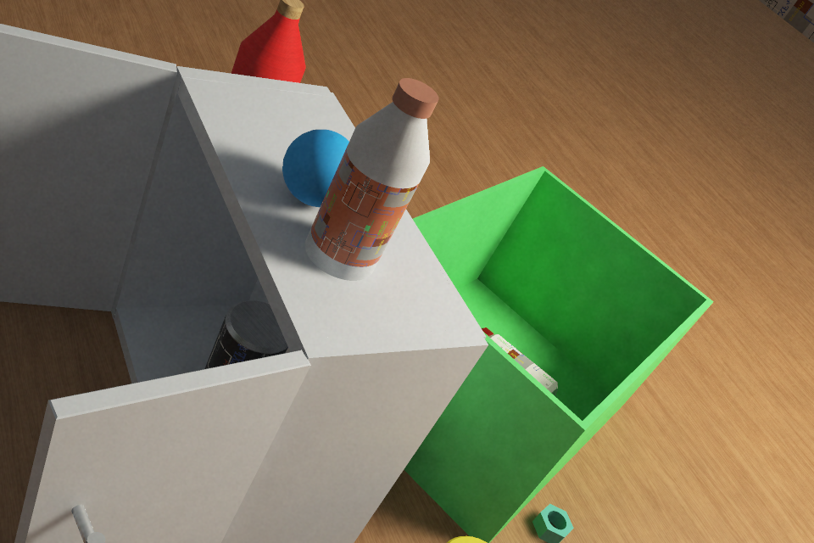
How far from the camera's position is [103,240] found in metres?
0.885

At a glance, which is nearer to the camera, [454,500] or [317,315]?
[317,315]

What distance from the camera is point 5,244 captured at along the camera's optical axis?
2.807ft

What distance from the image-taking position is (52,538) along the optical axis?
544mm

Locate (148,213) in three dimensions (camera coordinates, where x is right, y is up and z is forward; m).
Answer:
(-0.269, 0.061, 0.867)

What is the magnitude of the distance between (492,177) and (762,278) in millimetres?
640

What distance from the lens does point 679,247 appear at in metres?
1.702

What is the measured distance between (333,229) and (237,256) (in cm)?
37.4

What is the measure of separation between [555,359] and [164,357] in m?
0.586

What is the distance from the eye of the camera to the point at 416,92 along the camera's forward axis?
1.880 ft

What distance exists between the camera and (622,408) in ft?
4.017

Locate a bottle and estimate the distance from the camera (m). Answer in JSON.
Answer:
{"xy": [373, 185], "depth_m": 0.592}

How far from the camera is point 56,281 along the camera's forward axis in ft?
2.974

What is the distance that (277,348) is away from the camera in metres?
0.848

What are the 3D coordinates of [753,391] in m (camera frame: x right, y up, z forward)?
(0.586, -0.203, 1.408)

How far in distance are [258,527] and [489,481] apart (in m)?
0.280

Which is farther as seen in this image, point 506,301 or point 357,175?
point 506,301

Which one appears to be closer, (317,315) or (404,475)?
(317,315)
